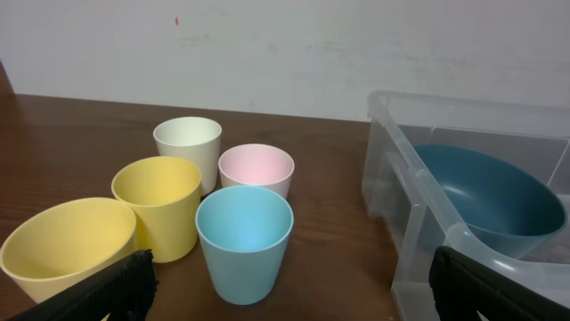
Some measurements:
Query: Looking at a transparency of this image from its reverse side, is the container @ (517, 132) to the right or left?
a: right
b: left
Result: b
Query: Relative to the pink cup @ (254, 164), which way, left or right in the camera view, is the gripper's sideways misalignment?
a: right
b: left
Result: a
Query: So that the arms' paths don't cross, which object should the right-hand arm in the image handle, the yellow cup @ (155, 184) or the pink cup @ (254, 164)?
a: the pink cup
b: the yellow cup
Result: a
